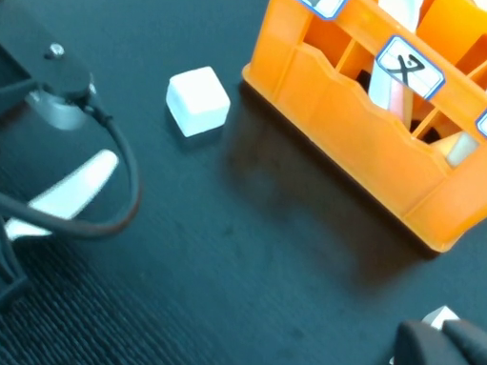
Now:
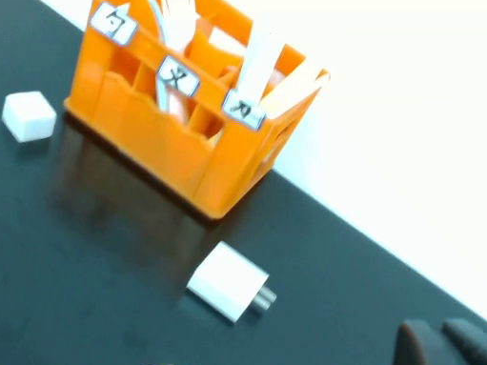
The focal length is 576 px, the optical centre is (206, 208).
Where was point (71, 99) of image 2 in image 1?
[251, 70]
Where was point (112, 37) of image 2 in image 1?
[314, 7]
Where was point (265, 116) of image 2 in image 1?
out of view
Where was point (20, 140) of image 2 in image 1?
[187, 134]
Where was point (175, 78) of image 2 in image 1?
[405, 70]
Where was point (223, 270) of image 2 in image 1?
hidden
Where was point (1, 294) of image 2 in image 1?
out of view
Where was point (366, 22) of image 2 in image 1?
out of view
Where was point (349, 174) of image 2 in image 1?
out of view
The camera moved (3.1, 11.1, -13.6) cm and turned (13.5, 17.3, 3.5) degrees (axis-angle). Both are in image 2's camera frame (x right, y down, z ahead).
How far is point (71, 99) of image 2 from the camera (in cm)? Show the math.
Same point in image 1: (251, 70)
Lens distortion: small
Without the rotation = (251, 70) rotated by (-13.5, -17.3, -3.5) degrees = (71, 211)
Parallax in y = 211 - 99 = 112 px
Pixels from centre = 211 - 208 = 3 px
Depth = (focal length · move down - pixels from centre · move ahead) / parallax = (576 · 11.1 - 3 · (-13.6)) / 112 = (6393.6 - (-40.8)) / 112 = 6434.4 / 112 = 57.4 cm
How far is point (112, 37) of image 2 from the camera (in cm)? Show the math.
Same point in image 1: (314, 7)
Lens distortion: small
Without the rotation = (314, 7) rotated by (-13.5, -17.3, -3.5) degrees = (129, 151)
Parallax in y = 151 - 37 = 114 px
Pixels from centre = 151 - 208 = -57 px
Depth = (focal length · move down - pixels from centre · move ahead) / parallax = (576 · 11.1 - (-57) · (-13.6)) / 114 = (6393.6 - 775.2) / 114 = 5618.4 / 114 = 49.3 cm
